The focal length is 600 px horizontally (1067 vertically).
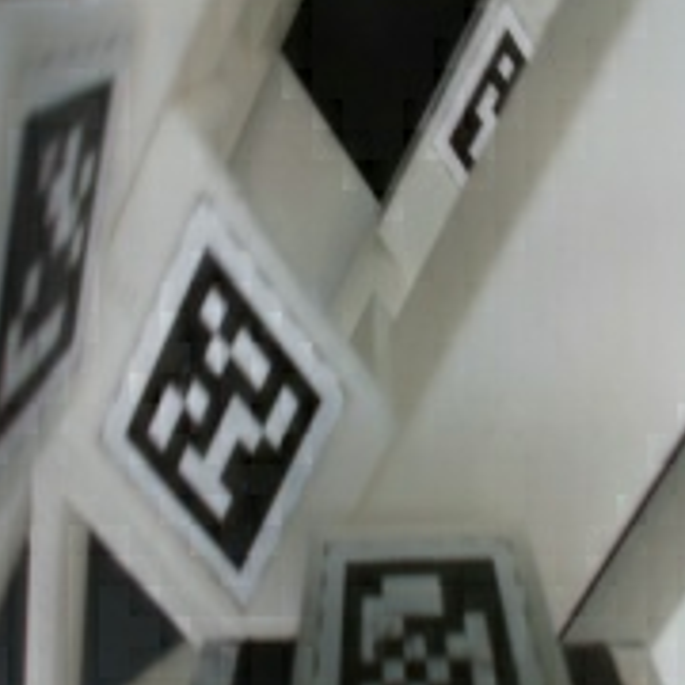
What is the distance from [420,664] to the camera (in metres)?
0.06

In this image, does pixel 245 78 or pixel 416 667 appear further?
pixel 245 78

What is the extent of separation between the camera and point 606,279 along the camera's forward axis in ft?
0.26

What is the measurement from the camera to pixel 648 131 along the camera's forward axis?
77 millimetres

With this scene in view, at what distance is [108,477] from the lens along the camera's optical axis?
3.54 inches

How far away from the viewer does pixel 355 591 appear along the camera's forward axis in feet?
0.24

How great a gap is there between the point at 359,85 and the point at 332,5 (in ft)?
0.05

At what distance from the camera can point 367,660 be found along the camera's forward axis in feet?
0.21

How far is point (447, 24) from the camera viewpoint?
17.2 centimetres

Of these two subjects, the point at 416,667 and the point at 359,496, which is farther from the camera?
the point at 359,496

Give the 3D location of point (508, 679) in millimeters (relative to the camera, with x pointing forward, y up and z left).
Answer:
(63, -20, -18)

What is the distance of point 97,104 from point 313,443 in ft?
0.12

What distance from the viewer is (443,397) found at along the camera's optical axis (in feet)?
0.28

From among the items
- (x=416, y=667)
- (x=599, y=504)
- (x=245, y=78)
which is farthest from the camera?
(x=245, y=78)

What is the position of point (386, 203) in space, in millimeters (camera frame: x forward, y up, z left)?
(165, 21, -12)

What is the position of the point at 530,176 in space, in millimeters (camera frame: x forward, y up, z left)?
(81, 13, -26)

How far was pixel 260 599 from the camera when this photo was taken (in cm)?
9.3

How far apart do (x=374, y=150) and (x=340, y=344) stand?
100 mm

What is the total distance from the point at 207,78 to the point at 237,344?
0.097 feet

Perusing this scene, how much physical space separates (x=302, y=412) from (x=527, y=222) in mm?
35

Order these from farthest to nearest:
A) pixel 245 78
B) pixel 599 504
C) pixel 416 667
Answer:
pixel 245 78 → pixel 599 504 → pixel 416 667

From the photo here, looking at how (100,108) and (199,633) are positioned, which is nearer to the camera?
(100,108)

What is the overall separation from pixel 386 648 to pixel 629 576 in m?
0.15
